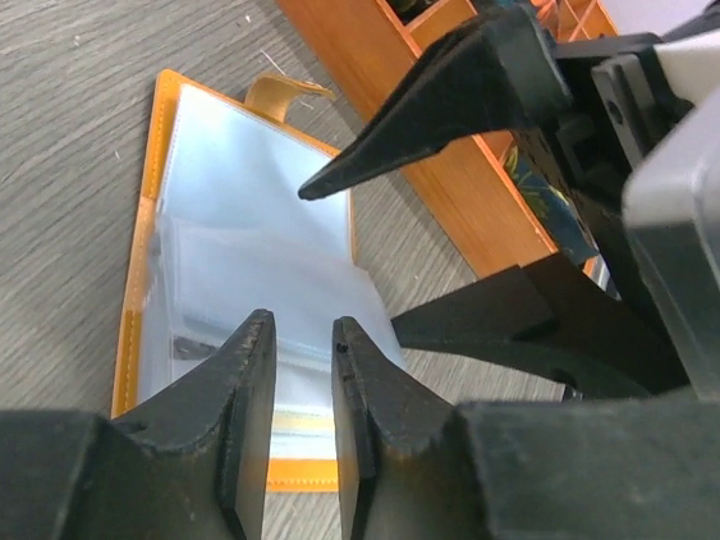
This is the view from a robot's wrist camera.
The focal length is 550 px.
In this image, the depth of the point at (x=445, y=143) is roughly 152 mm.
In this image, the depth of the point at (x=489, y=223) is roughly 310 mm.
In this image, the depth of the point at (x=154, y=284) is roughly 182 mm.
